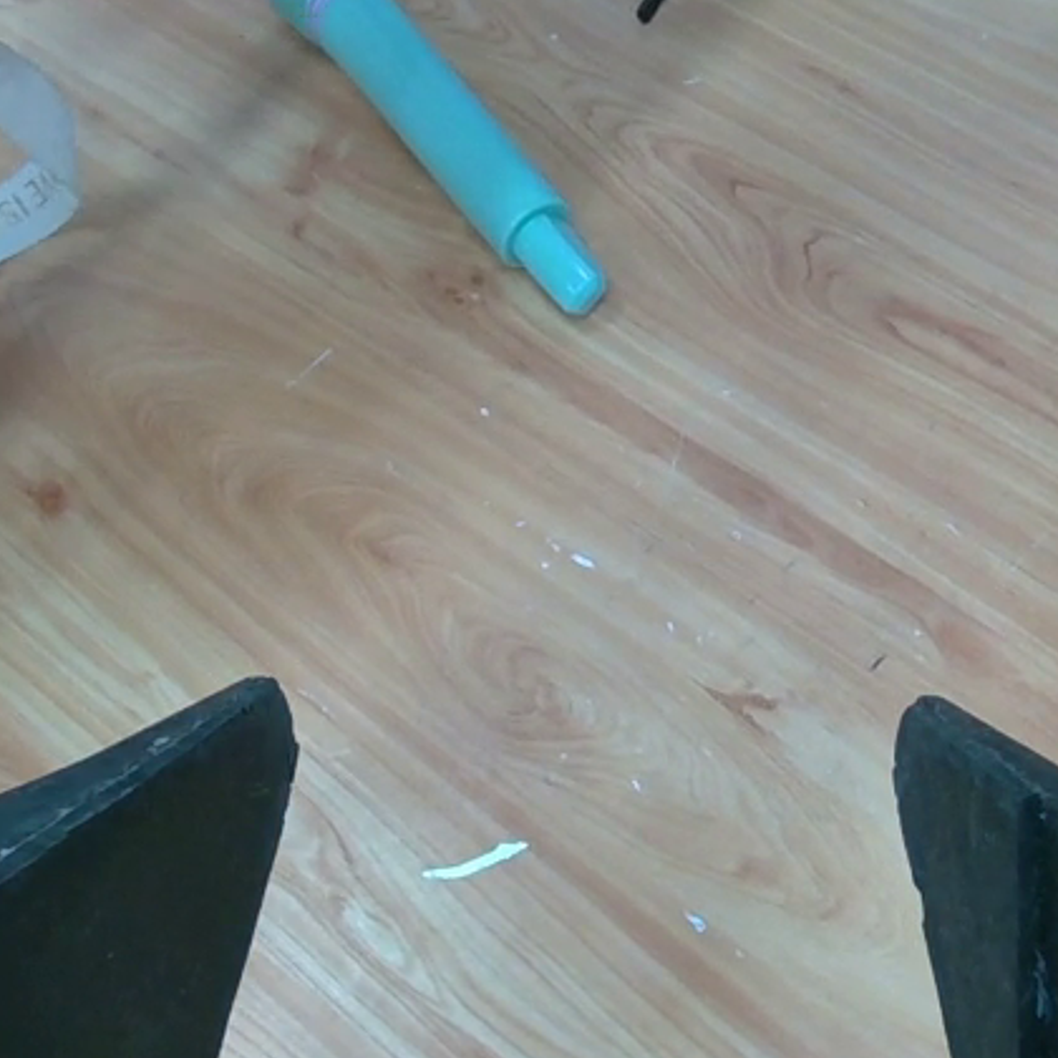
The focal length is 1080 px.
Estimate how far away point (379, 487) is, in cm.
39.0
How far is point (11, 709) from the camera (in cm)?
36.6
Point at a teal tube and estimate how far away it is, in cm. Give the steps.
Location: (497, 167)
Endpoints: (413, 154), (476, 98)
Size in pixels = √((476 - 413)² + (154 - 98)²) = 84 px
Real size ≈ 3.2 cm
Distance = focal length × real size / size in pixels = 1080 × 3.2 / 84 = 41.1 cm
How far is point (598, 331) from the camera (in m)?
0.409
